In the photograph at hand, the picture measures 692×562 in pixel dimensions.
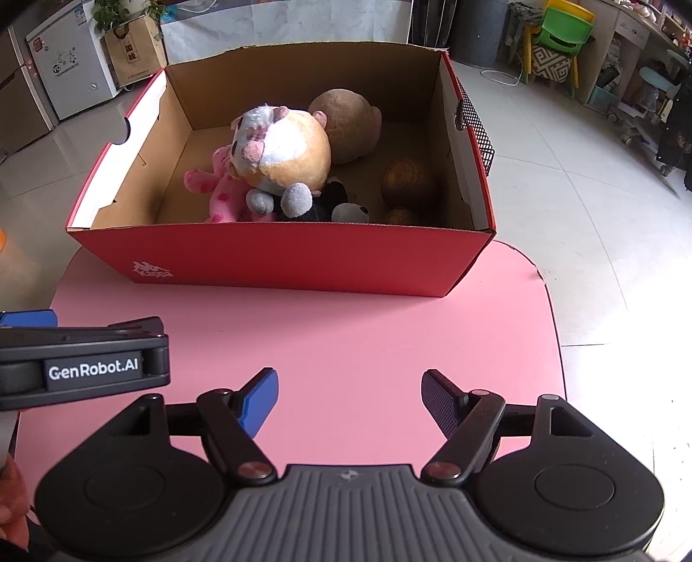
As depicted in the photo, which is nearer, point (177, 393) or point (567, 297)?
point (177, 393)

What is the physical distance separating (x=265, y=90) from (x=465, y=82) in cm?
120.7

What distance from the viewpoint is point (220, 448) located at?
0.062 meters

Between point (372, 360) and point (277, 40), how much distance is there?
1.577 metres

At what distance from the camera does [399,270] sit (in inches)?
9.28

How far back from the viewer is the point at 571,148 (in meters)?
0.898

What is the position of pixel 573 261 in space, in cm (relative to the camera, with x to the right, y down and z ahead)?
(54.8, -9.4, 64.0)

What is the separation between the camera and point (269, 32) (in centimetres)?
108.4

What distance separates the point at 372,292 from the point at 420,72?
0.245 m

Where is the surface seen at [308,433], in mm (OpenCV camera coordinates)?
(-30, 102, 229)

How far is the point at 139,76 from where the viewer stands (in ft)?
3.566

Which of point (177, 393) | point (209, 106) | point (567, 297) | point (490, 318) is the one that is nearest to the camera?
point (177, 393)

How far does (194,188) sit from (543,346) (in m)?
0.365

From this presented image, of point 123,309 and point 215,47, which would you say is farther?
point 215,47

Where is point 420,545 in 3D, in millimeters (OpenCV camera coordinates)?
(11, 39, 39)

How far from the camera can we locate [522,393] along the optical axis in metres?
0.242

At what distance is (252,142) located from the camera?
0.224 metres

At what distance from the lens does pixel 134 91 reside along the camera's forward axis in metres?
1.161

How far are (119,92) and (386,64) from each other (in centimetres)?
179.4

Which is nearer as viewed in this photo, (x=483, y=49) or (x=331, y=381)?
(x=331, y=381)

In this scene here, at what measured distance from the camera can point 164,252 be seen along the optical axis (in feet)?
0.724

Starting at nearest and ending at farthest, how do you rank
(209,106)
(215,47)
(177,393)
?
(177,393) → (209,106) → (215,47)

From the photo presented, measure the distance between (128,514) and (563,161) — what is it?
4.030 ft
